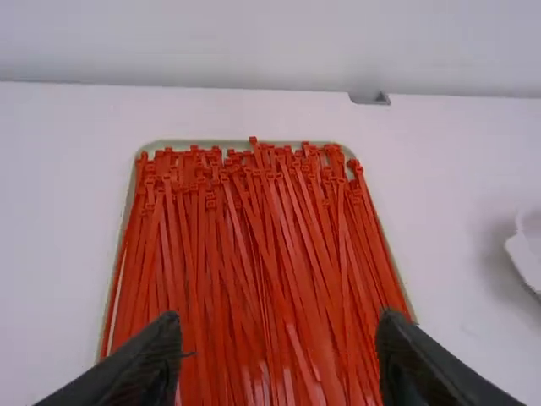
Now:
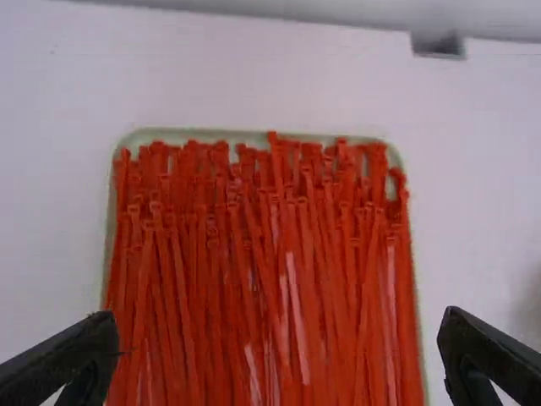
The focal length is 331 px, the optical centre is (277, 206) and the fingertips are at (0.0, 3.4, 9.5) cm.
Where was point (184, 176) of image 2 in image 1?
[188, 166]
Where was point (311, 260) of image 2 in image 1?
[291, 213]
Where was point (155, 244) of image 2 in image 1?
[165, 202]
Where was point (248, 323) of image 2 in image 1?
[241, 259]
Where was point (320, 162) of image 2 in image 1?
[291, 157]
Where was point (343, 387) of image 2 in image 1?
[333, 308]
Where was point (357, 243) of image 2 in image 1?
[327, 202]
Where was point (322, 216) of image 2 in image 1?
[296, 184]
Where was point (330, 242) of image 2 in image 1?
[305, 200]
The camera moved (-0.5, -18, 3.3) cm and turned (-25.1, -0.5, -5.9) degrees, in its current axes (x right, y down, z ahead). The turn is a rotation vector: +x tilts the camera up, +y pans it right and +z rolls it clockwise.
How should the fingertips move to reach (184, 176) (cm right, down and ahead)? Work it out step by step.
Match in image 1: (188, 166)
Lens distortion: small
With the camera's turn undone = (188, 166) rotated by (25.1, 0.5, 5.9) degrees = (189, -12)
Disparity in y = -12 - 176 = -188 px
Pixels from centre = -12 - 206 = -218 px
Depth = (focal length × move down - pixels from centre × move ahead) / disparity = (331 × (-18) - (-218) × 3.3) / (-188) = (-5958 - (-719.4)) / (-188) = -5238.6 / (-188) = 27.9 cm
Right of the camera = (x - centre x) × depth / focal length = (184 - 277) × 27.9 / 331 = -7.8 cm
Down from the camera = (y - centre y) × depth / focal length = (176 - 206) × 27.9 / 331 = -2.5 cm
Offset = (right, down, depth) - fingertips = (-7.8, -2.5, 27.9) - (0.0, 3.4, 9.5) = (-7.8, -5.9, 18.4) cm
If I closed now, would that point be between the fingertips? no
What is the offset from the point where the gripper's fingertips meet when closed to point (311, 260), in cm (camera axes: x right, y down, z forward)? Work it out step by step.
Match in image 1: (291, 213)
Lens distortion: small
With the camera's turn undone = (291, 213) rotated by (25.1, 0.5, 5.9) degrees = (303, 61)
Disparity in y = 61 - 260 = -199 px
Pixels from centre = 61 - 206 = -145 px
Depth = (focal length × move down - pixels from centre × move ahead) / disparity = (331 × (-18) - (-145) × 3.3) / (-199) = (-5958 - (-478.5)) / (-199) = -5479.5 / (-199) = 27.5 cm
Right of the camera = (x - centre x) × depth / focal length = (311 - 277) × 27.5 / 331 = 2.8 cm
Down from the camera = (y - centre y) × depth / focal length = (260 - 206) × 27.5 / 331 = 4.5 cm
Offset = (right, down, depth) - fingertips = (2.8, 4.5, 27.5) - (0.0, 3.4, 9.5) = (2.8, 1.1, 18.0) cm
If I closed now, would that point be between the fingertips? no
